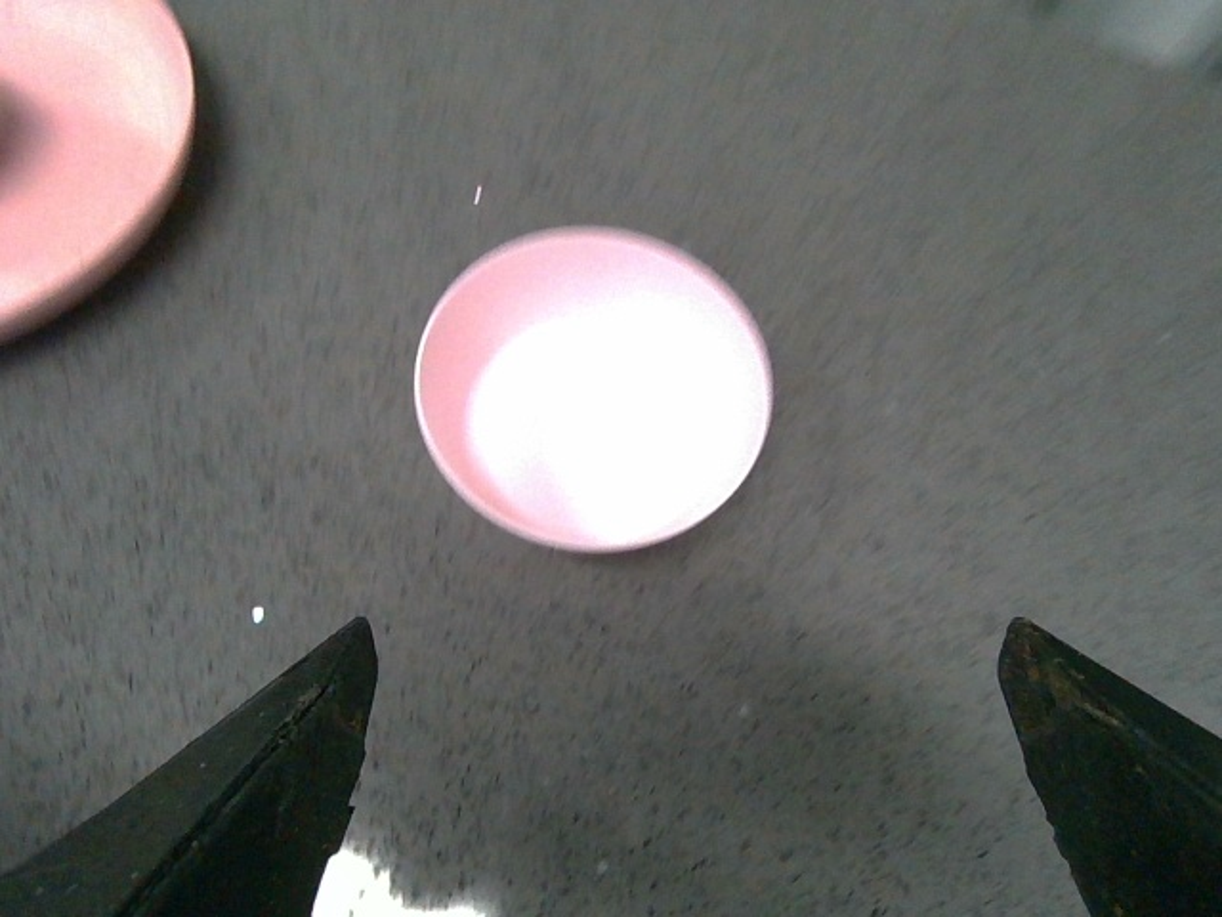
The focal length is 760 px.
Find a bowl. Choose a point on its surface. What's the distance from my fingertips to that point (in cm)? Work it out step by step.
Where the fingertips would meet: at (671, 638), depth: about 10.0 cm
Bowl: at (596, 373), depth: about 30.4 cm
Forward = object depth - fingertip depth = 30.4 - 10.0 = 20.4 cm
Right of the fingertips: about -1.4 cm
Down from the fingertips: about -6.0 cm
Distance = sqrt(forward^2 + right^2 + down^2) = sqrt(20.4^2 + (-1.4)^2 + (-6.0)^2) = 21.3 cm
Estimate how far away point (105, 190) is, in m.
0.306
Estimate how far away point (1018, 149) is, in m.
0.382
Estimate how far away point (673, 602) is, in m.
0.275
